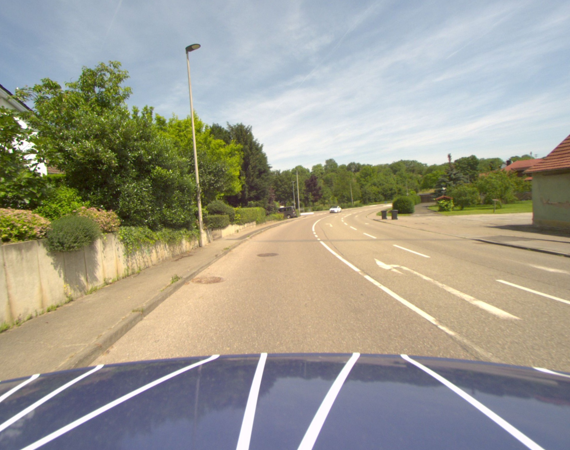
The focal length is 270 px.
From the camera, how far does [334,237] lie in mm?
17412

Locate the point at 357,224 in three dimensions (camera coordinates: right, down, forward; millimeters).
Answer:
(7191, -69, 28323)

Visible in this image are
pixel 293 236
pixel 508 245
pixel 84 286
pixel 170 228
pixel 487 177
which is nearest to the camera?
pixel 84 286

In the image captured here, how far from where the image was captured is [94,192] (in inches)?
238

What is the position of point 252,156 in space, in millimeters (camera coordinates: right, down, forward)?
(-3473, -6922, 27046)

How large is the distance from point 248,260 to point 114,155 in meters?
5.31

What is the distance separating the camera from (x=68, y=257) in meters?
4.04

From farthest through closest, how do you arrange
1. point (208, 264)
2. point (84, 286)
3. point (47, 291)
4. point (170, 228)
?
1. point (170, 228)
2. point (208, 264)
3. point (84, 286)
4. point (47, 291)

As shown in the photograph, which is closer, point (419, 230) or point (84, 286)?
point (84, 286)

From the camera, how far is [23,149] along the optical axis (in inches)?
180

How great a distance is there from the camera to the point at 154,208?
7.65 m

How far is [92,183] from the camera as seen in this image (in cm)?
581

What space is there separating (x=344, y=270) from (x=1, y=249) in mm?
7348

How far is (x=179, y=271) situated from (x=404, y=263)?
22.6 feet

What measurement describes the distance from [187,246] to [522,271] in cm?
1039

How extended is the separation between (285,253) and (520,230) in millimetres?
18760

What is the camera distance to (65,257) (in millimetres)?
3982

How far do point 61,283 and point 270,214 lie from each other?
29834 millimetres

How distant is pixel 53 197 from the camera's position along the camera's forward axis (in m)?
5.39

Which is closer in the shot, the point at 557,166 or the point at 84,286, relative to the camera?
the point at 84,286

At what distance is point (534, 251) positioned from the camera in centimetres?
1055

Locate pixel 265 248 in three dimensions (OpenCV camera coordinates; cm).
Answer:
(-96, 106, 1257)
